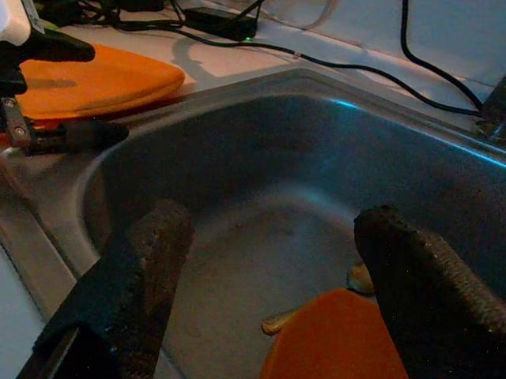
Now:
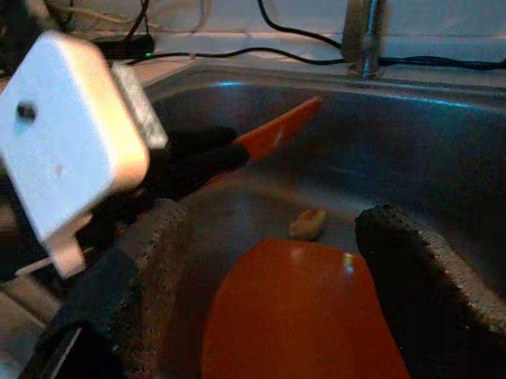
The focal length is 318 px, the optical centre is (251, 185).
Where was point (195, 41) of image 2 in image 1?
[303, 40]
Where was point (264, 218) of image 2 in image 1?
[325, 250]
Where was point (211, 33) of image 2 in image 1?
[323, 37]
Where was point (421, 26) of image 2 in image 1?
out of view
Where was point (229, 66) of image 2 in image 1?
[337, 80]
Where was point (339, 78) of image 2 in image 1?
[464, 134]
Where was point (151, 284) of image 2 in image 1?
on the gripper
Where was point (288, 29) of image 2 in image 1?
[420, 62]
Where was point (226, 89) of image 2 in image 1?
[329, 105]
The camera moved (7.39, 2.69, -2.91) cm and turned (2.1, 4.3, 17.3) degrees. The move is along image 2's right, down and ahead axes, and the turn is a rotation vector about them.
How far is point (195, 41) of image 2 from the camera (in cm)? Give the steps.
Same point in image 1: (303, 40)
Lens distortion: small
Without the rotation = (303, 40) rotated by (-2.1, -4.3, -17.3) degrees = (236, 49)
Disparity in x = 236 − 195 = 41 px
Pixels from centre = 236 − 251 = -15 px
Depth = (focal length × move right − pixels from centre × move ahead) / disparity = (318 × 7.39 − (-15) × (-2.91)) / 41 = (2350.02 − 43.65) / 41 = 2306.37 / 41 = 56.3 cm
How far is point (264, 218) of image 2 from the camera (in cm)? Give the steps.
Same point in image 1: (325, 250)
Lens distortion: small
Without the rotation = (325, 250) rotated by (-2.1, -4.3, -17.3) degrees = (318, 240)
Disparity in x = 318 − 264 = 54 px
Pixels from centre = 318 − 251 = 67 px
Depth = (focal length × move right − pixels from centre × move ahead) / disparity = (318 × 7.39 − 67 × (-2.91)) / 54 = (2350.02 − (-194.97)) / 54 = 2544.99 / 54 = 47.1 cm
